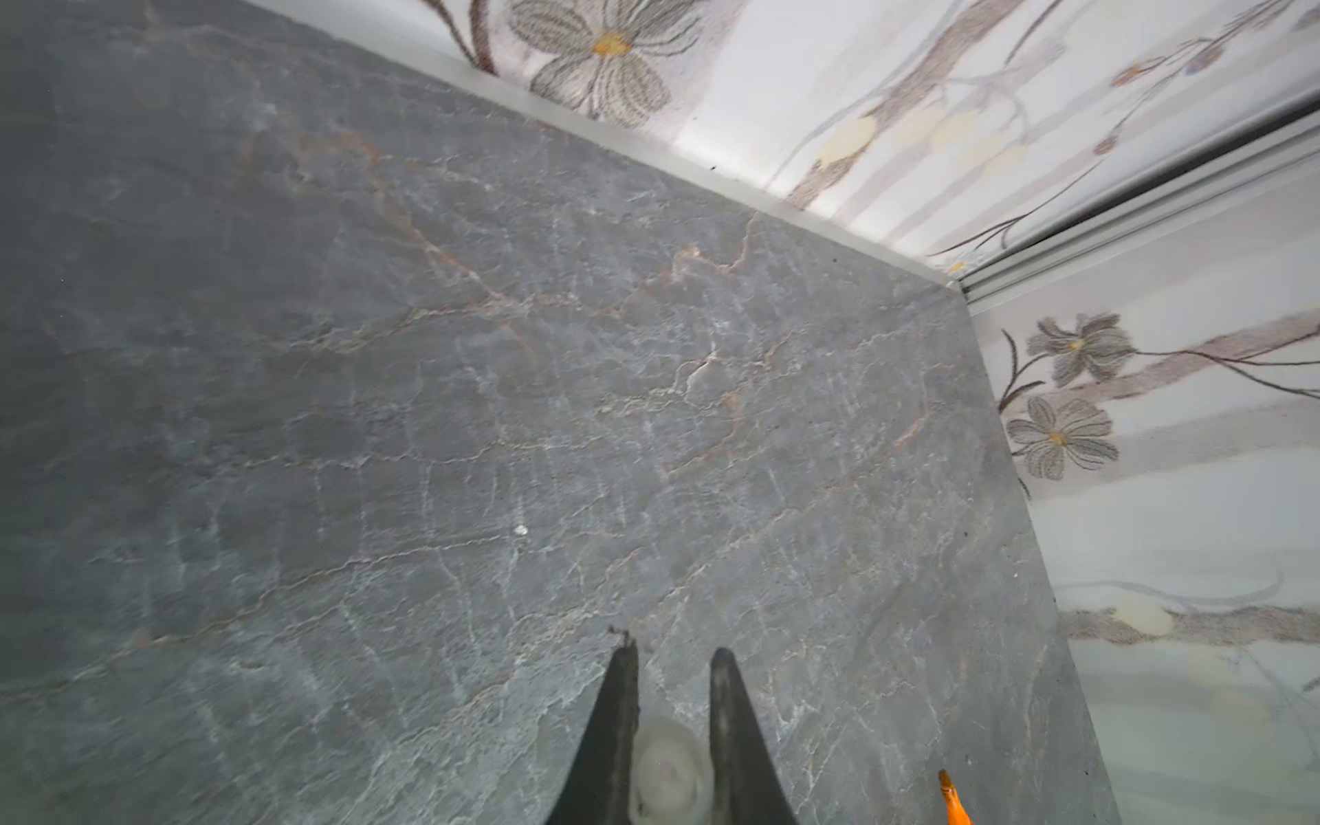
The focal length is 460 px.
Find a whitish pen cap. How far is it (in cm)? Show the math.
Pixel: (667, 774)
Endpoints: (630, 772), (712, 772)
Size in pixels = 712 - 630 = 82 px
True size ≈ 1.1 cm
Depth = focal length · true size / size in pixels = 460 · 1.1 / 82 = 6.2 cm
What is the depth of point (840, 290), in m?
0.39
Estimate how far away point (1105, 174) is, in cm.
48.7
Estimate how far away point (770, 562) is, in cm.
25.9
